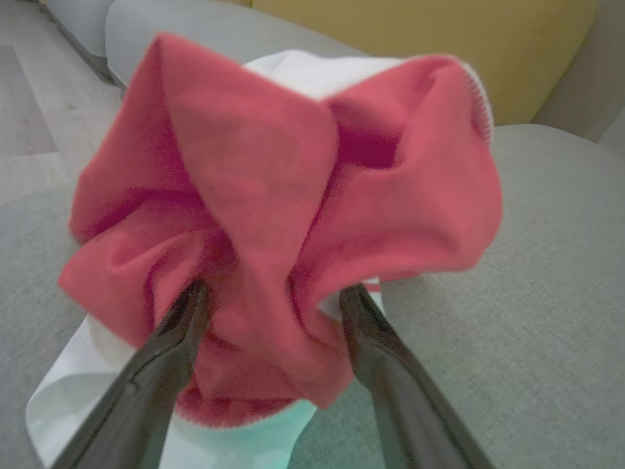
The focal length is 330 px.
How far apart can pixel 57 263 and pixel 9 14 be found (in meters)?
3.138

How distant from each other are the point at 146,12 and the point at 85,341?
1196 millimetres

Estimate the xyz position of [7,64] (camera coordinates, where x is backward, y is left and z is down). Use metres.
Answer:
(-1.332, 1.393, -0.784)

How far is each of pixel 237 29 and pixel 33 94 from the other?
3.084 ft

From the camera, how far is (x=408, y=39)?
3.326 ft

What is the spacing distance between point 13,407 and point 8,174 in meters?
0.950

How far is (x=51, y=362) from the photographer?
13.9 cm

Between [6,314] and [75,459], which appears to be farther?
[6,314]

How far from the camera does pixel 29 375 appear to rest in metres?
0.136

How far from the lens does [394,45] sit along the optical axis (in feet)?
3.433

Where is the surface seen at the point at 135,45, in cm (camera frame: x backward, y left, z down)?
(-101.4, 57.3, -61.5)

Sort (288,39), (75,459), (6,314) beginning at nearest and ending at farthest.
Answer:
(75,459) < (6,314) < (288,39)

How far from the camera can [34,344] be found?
146 millimetres

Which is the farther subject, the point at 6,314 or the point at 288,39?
the point at 288,39

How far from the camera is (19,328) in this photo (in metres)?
0.152

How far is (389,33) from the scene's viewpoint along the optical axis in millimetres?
1050

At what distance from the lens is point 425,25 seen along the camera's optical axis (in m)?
0.969

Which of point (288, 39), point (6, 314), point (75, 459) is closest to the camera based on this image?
point (75, 459)

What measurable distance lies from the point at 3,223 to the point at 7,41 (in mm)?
2238

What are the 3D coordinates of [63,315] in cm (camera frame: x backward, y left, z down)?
(-15.5, 12.8, 4.2)

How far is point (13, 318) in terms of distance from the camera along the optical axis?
156 millimetres

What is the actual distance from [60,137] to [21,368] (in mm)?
1108
